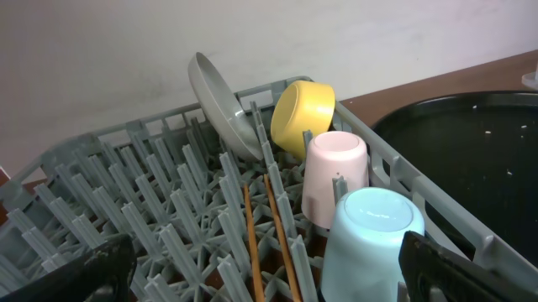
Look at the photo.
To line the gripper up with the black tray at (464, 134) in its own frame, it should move 12 inches right and 3 inches down.
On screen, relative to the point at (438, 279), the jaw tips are higher.
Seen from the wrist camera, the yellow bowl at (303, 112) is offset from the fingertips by 2 inches right.
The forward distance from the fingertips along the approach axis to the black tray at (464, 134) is 12 inches.
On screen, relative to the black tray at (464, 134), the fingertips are lower.
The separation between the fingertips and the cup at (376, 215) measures 4 inches.
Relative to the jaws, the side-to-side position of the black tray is 12 inches right.
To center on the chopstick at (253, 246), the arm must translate left.
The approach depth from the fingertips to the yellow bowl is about 11 inches.
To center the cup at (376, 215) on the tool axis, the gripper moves 3 inches right and 2 inches down.
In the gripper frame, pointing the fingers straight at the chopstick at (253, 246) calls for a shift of 1 inch left and 6 inches down.
